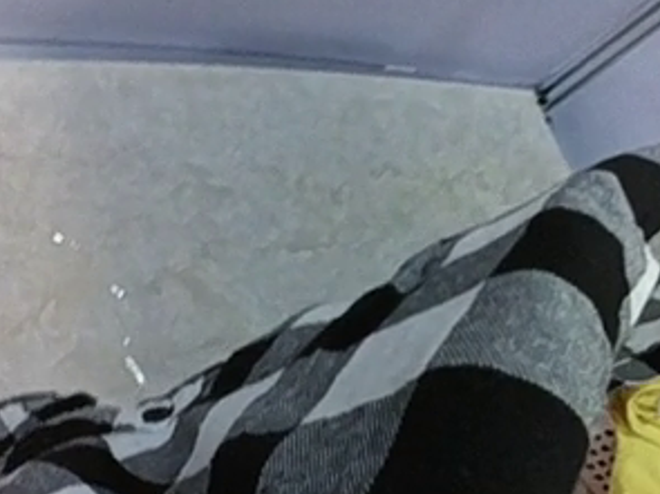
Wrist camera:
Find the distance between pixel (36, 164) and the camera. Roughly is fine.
54 cm
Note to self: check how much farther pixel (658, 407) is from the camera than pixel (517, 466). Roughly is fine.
50 cm
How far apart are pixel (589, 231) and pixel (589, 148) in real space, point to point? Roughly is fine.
89 cm
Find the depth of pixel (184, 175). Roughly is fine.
61 cm
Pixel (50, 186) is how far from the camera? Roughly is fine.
54 cm
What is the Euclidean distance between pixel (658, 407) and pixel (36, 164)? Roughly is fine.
54 cm
